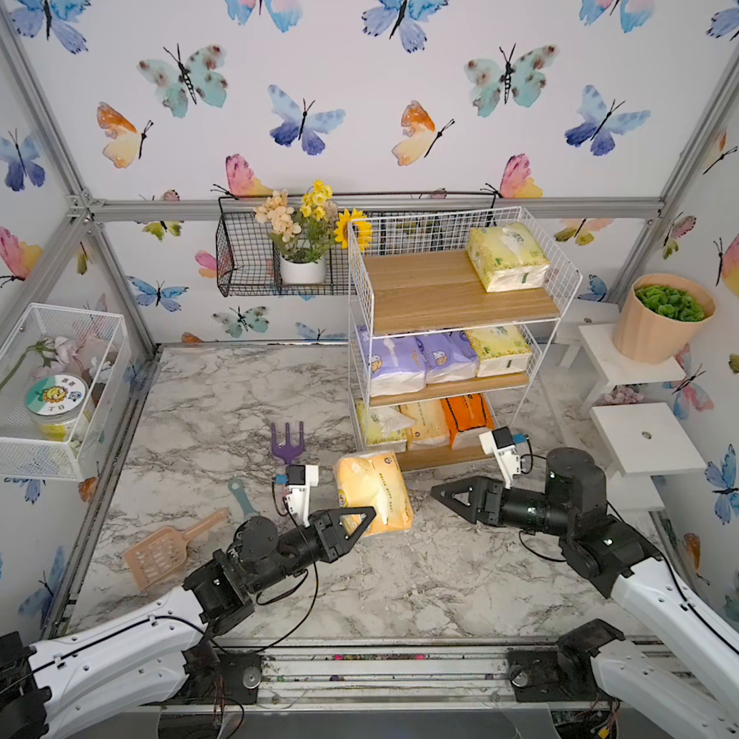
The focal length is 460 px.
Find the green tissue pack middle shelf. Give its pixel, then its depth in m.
(507, 350), 0.801 m
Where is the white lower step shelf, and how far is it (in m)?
(643, 439), 0.863 m
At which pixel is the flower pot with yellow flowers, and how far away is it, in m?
(300, 231), 0.867 m
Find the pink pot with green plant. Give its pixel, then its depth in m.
(661, 313), 0.793 m
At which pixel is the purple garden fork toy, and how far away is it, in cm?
(288, 452), 102.9 cm
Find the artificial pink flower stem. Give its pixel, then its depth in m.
(56, 353), 0.765 m
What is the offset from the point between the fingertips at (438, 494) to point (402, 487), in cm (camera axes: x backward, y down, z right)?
0.7, -1.2, -5.6
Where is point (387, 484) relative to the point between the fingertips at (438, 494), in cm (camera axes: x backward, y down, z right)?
1.6, -1.8, -8.0
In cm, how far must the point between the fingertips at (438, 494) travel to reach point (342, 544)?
17.1
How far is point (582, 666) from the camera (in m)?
0.65
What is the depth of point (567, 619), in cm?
81.0
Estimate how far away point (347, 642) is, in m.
0.81
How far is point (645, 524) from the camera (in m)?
0.92
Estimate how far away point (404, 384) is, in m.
0.78
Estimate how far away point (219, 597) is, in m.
0.59
